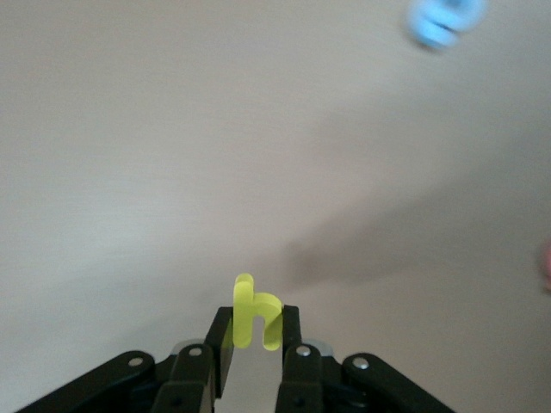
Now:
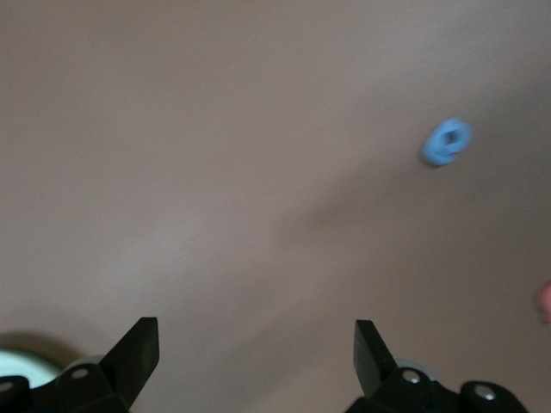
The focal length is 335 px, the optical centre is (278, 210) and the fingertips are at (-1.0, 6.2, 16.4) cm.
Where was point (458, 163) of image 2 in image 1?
[462, 48]
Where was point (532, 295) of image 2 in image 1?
[535, 253]
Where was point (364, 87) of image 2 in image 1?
out of view
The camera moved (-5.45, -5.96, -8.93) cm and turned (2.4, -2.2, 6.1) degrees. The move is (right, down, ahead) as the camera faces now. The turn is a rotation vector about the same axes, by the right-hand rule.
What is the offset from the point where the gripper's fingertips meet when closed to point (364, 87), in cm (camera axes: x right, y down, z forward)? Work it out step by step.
Same point in image 1: out of view, so can't triangulate
Depth by eye ≈ 26.9 cm
Right of the camera = (x − centre x) × depth ÷ focal length = (364 − 278) × 26.9 ÷ 335 = 6.9 cm
Down from the camera = (y − centre y) × depth ÷ focal length = (87 − 210) × 26.9 ÷ 335 = -9.9 cm
Offset = (right, down, depth) − fingertips = (6.9, -9.9, 26.9) − (-1.0, 6.2, 16.4) = (7.9, -16.1, 10.5) cm
Between the fingers? no
